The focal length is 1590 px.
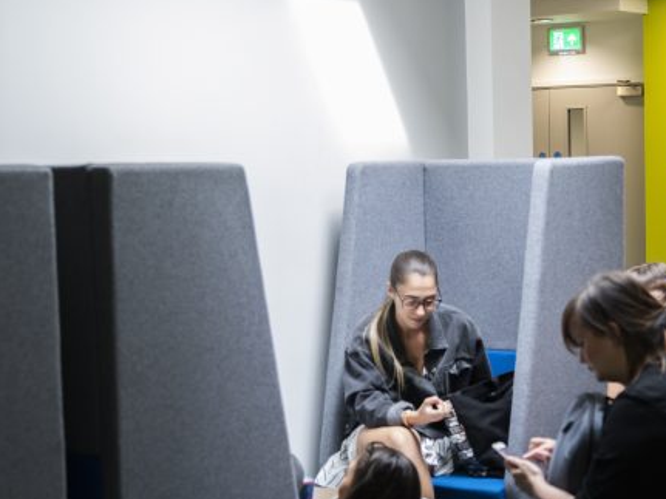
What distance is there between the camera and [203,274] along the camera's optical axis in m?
4.20

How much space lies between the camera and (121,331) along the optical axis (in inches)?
157

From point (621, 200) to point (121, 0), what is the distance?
202 centimetres

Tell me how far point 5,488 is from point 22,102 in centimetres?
162

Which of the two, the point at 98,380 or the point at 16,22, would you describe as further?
the point at 16,22

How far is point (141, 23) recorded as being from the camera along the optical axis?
5441 mm

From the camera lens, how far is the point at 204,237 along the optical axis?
420cm

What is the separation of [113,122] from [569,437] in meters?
2.10

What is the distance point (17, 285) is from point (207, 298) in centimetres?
60

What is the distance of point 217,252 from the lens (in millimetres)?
4246

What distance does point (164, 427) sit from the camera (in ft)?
13.4

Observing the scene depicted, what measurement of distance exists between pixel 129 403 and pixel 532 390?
72.8 inches

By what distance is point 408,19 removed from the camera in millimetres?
6727

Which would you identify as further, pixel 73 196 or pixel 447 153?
pixel 447 153

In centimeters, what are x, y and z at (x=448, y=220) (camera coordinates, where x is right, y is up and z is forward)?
(46, 12, 626)

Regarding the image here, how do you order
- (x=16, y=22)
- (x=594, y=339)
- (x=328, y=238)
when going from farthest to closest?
(x=328, y=238) → (x=16, y=22) → (x=594, y=339)

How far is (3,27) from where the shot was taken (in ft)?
16.2

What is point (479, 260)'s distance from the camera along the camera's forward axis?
6162 mm

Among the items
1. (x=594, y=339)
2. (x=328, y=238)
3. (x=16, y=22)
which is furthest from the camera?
(x=328, y=238)

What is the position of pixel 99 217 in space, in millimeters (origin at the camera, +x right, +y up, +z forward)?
(-570, 78, 3994)

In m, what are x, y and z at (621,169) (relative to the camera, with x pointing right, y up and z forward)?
(1.10, 0.31, 5.99)

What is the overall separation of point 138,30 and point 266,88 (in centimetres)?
68

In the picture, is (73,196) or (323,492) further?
(323,492)
